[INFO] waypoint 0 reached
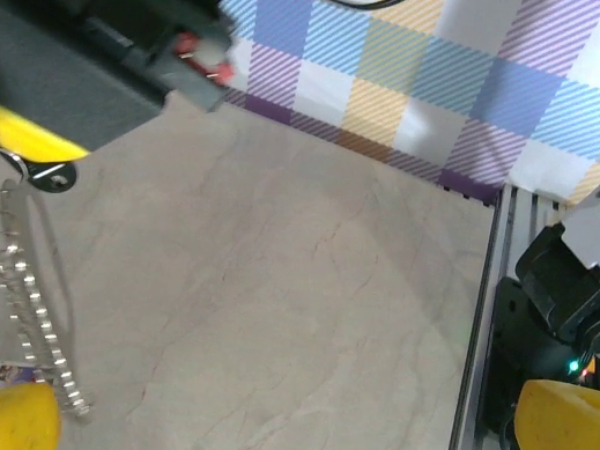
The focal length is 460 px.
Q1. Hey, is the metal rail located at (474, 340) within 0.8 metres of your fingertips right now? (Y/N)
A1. Y

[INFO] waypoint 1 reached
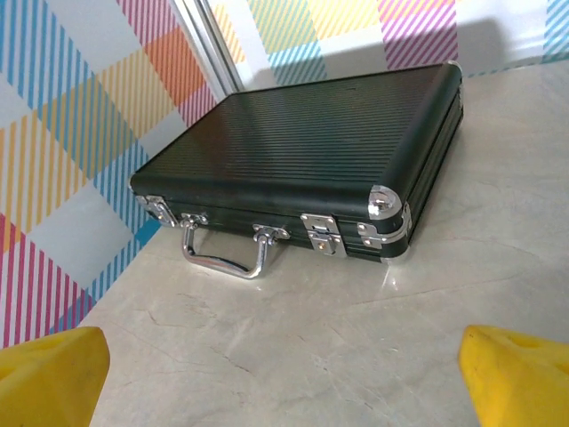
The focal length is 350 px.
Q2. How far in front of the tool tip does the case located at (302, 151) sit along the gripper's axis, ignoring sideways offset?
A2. 0.208 metres

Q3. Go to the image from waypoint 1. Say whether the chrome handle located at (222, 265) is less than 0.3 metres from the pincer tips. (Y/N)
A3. Y

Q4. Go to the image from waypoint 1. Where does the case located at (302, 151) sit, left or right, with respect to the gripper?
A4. Right

